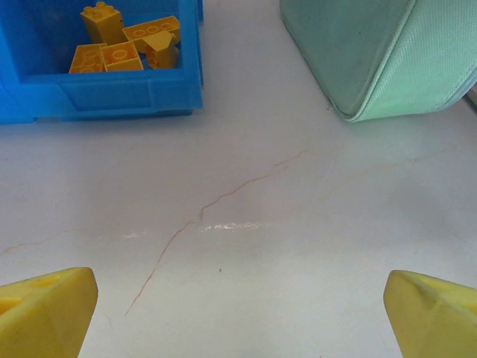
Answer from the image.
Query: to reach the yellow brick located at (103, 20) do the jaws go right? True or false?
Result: False
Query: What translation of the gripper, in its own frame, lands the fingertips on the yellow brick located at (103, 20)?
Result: 14.9 cm to the left, 8.4 cm up, 28.6 cm forward
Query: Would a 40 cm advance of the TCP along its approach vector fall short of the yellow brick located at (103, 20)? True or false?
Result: False
